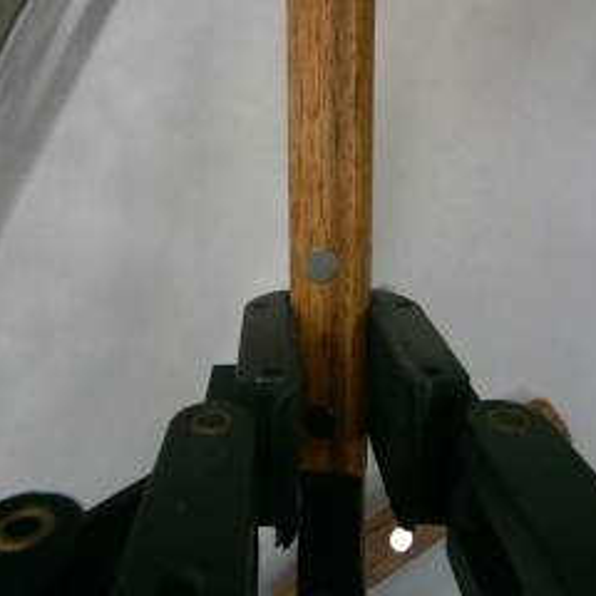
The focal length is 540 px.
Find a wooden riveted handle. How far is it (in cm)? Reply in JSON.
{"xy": [321, 189], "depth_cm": 8.4}
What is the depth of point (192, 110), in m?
0.172
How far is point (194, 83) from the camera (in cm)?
17.3
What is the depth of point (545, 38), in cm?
18.2
